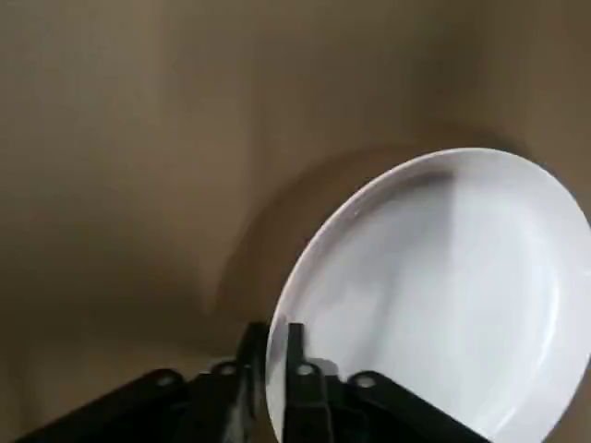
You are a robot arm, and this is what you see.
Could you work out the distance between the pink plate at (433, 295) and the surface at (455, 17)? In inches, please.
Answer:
Approximately 5.2 inches.
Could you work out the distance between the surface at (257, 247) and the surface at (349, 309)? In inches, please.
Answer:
Approximately 2.2 inches.
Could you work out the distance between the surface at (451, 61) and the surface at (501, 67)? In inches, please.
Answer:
Approximately 1.2 inches.
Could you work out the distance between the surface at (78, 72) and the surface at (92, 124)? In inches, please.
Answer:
Approximately 0.7 inches.
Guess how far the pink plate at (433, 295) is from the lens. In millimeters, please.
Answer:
That's 184 millimeters.
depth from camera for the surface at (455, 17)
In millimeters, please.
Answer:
That's 160 millimeters.
